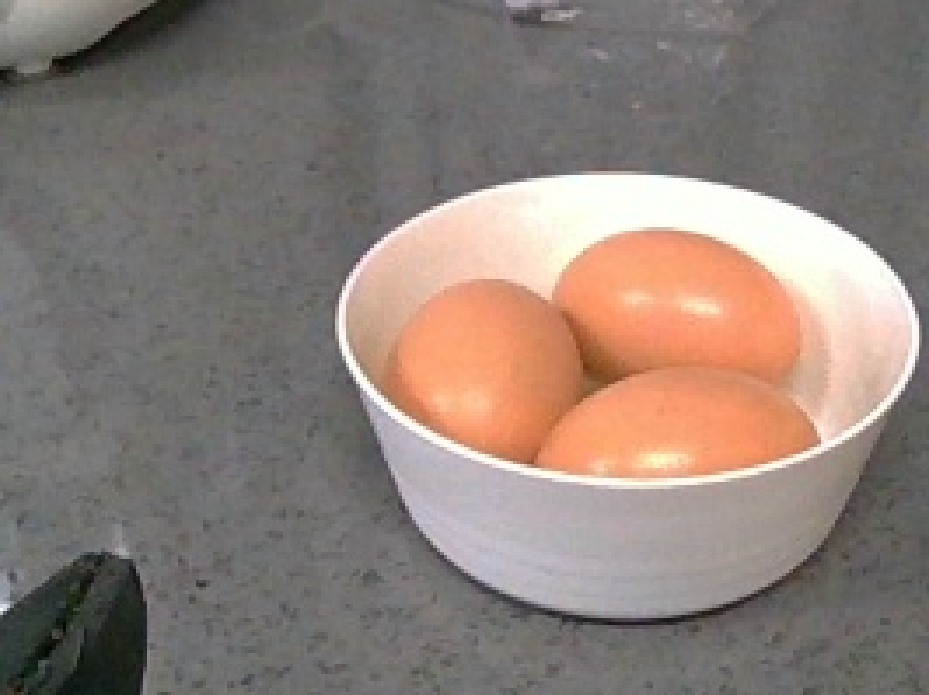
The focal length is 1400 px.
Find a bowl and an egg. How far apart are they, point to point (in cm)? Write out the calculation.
Bowl: pixel (605, 550), depth ≈ 25.2 cm
Egg: pixel (682, 420), depth ≈ 25.7 cm
Offset in the image plane ≈ 2.7 cm
Depth offset = 25.7 − 25.2 = 0.5 cm
Straight-line distance = √(offset in the image plane² + depth offset²) = √(2.7² + 0.5²) = 2.7 cm
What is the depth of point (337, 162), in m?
0.45
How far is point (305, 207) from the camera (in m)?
0.42
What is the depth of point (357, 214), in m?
0.42
